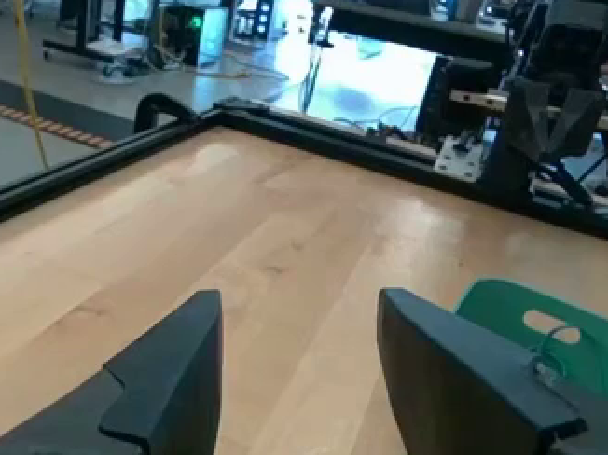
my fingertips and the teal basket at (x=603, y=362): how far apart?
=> The teal basket at (x=603, y=362) lies roughly 13.0 in from the fingertips.
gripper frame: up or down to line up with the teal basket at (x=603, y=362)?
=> For pointing at the teal basket at (x=603, y=362), the required vertical shift in the end effector's frame is down.
